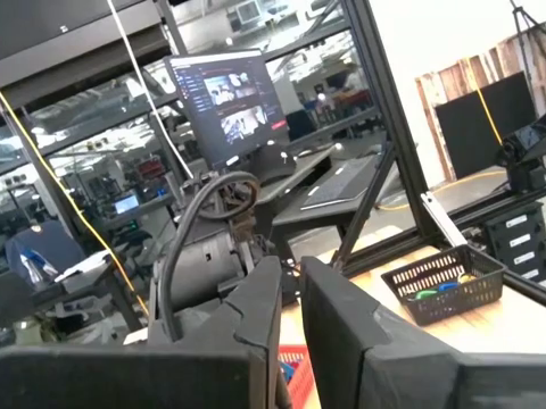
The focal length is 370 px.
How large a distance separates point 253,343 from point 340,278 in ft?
0.12

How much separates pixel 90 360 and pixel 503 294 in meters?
0.58

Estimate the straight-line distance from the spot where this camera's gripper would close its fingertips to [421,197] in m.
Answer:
0.68

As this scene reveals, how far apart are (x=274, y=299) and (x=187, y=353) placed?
0.04 metres

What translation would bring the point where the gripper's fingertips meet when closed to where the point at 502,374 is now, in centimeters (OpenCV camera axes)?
(1.9, -0.4, -7.3)

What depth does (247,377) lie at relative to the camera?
0.117 ft

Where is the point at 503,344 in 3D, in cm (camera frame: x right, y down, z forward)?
(26.2, 16.1, 43.2)

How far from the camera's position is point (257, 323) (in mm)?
66

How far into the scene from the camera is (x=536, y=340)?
42.2cm

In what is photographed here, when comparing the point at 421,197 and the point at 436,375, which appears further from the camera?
the point at 421,197

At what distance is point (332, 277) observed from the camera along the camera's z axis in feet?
0.29

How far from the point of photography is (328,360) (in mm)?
78

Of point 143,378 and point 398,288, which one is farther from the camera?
point 398,288

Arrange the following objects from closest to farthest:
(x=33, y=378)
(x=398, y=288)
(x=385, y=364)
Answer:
(x=33, y=378) → (x=385, y=364) → (x=398, y=288)

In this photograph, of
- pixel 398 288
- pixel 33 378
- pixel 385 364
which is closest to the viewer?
pixel 33 378

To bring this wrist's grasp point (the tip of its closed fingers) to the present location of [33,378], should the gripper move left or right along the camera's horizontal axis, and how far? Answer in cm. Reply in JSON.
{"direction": "left", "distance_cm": 2.7}

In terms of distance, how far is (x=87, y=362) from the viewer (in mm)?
34

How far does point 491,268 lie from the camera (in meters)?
0.51

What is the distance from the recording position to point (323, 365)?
3.17 inches

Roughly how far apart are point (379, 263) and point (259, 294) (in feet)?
2.15

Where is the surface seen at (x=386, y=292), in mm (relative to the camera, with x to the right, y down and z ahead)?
(181, 143, 604)

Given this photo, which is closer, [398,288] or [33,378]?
[33,378]

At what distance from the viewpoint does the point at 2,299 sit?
5.737ft

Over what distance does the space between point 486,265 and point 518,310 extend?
2.98 inches

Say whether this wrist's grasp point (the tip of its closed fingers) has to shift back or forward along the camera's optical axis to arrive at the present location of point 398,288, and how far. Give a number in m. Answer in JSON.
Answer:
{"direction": "forward", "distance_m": 0.482}

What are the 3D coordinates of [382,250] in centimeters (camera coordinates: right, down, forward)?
(21.0, 8.9, 72.4)
